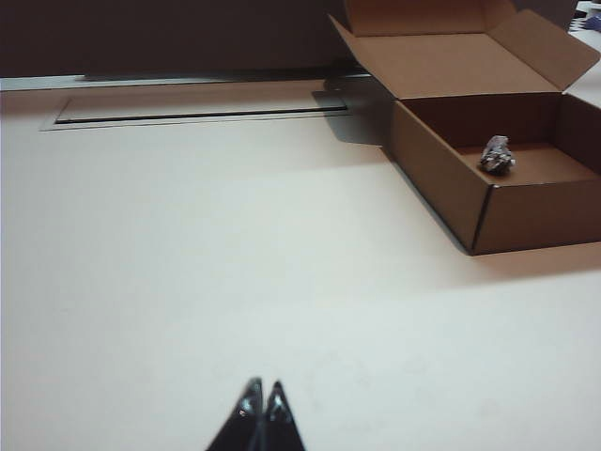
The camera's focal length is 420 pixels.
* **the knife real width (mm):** Not found.
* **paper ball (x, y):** (496, 155)
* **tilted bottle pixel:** Not visible.
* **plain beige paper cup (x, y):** Plain beige paper cup not visible.
